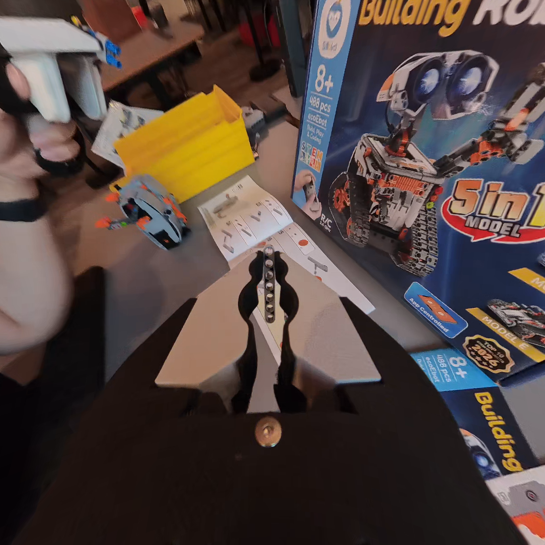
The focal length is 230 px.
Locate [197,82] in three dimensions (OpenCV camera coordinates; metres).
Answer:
(-1.103, -2.818, 3.385)

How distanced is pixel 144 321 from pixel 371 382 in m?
0.372

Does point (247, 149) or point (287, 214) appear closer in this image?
point (287, 214)

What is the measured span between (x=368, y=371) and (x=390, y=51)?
0.234 meters

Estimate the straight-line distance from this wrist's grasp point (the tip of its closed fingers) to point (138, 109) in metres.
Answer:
1.699

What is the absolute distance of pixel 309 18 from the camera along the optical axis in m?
2.721

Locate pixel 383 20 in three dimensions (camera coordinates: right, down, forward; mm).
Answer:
(84, -191, 174)

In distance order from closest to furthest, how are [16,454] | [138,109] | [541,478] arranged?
[541,478] → [16,454] → [138,109]

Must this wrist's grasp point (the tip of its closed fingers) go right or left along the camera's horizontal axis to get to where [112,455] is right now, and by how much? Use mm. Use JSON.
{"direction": "left", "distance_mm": 33}

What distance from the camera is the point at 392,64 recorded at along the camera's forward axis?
0.177m

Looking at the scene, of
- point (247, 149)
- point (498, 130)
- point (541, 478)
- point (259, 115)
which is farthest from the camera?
point (259, 115)

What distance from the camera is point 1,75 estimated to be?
171 millimetres

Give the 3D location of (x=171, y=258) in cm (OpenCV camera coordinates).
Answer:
(-18.3, -2.6, 41.6)

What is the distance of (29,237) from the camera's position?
0.285 m

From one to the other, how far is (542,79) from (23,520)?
0.544 m

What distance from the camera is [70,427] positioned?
27.5cm

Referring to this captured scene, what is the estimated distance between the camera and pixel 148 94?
3.597 metres

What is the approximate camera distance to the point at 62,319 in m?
0.348

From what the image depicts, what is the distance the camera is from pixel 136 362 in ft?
0.227

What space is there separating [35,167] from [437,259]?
410 mm

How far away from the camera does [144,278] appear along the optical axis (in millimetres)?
408

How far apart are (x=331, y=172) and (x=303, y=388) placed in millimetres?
257

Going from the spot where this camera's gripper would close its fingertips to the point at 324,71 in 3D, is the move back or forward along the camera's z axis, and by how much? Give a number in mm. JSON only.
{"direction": "forward", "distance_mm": 82}

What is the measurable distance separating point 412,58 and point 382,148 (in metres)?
0.059

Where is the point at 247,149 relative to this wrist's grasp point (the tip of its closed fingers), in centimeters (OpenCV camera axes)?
(-5.1, -24.1, 31.8)

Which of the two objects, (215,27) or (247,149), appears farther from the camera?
(215,27)

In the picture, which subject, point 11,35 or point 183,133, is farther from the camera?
point 183,133
